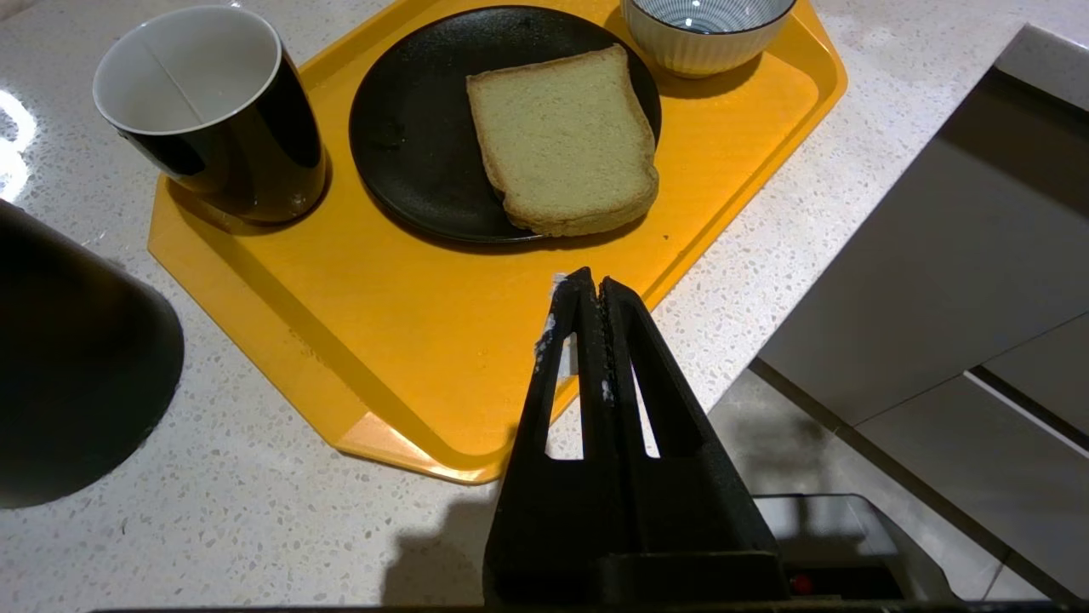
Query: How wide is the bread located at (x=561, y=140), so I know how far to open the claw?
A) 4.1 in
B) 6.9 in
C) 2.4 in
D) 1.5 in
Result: A
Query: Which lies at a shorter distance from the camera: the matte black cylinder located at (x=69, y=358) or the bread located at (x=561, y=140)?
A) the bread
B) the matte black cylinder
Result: B
